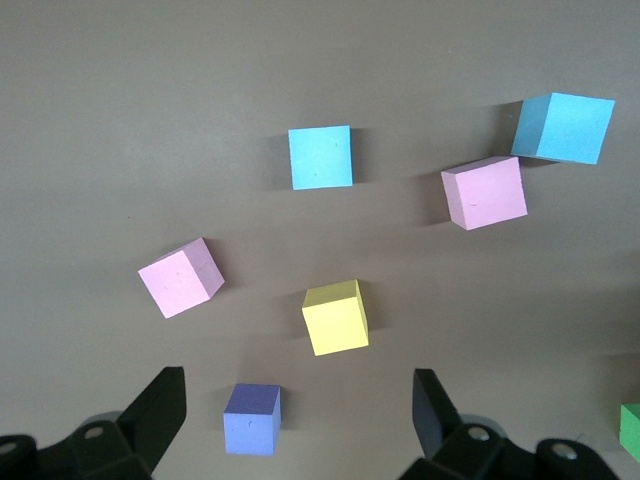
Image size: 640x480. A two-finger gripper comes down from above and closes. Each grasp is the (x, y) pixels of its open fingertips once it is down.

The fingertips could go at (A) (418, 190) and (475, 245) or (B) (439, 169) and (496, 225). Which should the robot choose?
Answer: B

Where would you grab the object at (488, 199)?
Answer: [[470, 154], [494, 226]]

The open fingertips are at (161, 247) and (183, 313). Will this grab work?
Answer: Yes

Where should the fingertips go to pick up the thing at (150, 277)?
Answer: [[167, 242], [197, 310]]

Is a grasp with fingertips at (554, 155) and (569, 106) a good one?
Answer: No

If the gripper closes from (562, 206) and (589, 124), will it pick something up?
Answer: No

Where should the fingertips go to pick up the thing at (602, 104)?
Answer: [[543, 166], [570, 93]]

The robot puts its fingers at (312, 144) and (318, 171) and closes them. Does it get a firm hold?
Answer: No

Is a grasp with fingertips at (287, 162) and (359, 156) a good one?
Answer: Yes

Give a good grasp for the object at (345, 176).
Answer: [[284, 159], [360, 156]]

